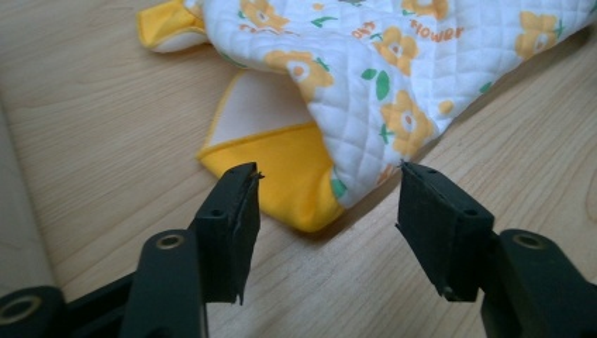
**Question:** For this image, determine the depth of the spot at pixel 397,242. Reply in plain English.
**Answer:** Close to 12 cm.

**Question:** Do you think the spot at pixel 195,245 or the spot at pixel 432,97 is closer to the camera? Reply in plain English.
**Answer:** The closer one is the spot at pixel 195,245.

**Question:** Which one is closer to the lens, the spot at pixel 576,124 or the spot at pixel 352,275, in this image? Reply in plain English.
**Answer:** The nearer one is the spot at pixel 352,275.

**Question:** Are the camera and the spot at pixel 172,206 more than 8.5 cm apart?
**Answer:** yes

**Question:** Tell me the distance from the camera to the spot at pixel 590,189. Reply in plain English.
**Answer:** Around 13 cm.

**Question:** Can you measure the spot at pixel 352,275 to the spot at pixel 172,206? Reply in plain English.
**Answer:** My estimate is 8 cm.

